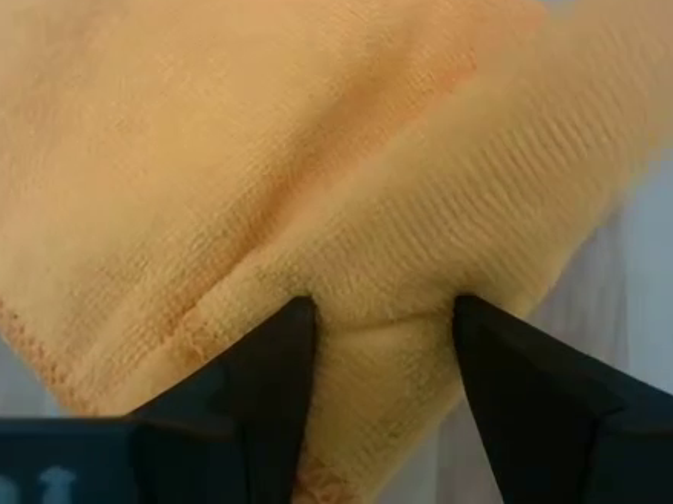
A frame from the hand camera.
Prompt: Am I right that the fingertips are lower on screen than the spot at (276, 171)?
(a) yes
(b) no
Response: (a)

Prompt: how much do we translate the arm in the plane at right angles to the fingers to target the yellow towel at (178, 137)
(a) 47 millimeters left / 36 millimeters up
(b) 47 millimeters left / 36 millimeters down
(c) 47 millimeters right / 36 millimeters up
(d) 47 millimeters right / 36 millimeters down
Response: (a)

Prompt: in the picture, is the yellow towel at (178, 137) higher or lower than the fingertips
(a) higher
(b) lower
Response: (a)

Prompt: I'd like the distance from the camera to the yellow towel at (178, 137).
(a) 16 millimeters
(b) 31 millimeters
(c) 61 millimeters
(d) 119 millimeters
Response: (d)

